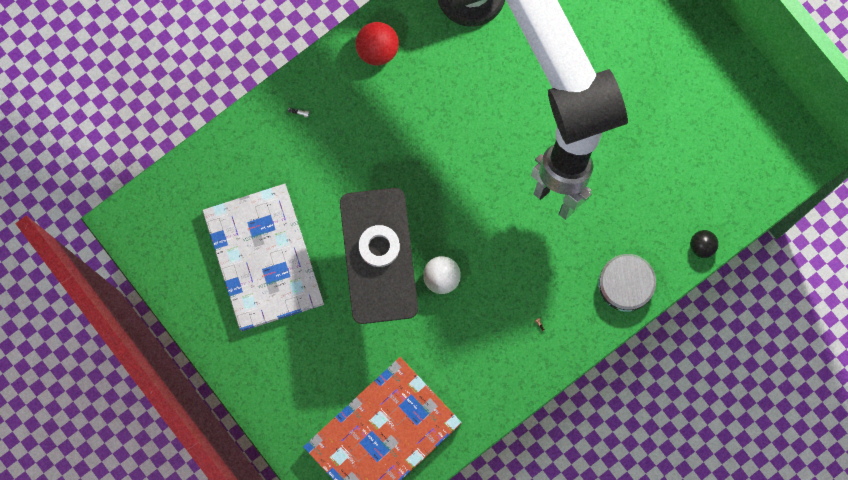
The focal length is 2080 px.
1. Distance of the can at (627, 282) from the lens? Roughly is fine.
3.1 m
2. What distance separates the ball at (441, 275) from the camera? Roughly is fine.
3.1 m
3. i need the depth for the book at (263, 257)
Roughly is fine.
3.2 m
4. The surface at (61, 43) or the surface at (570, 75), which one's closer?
the surface at (570, 75)
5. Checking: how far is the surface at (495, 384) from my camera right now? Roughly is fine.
3.1 m
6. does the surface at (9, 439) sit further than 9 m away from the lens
no
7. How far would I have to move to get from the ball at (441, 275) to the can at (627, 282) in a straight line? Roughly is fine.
0.3 m
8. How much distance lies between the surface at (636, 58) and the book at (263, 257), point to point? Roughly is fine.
0.7 m
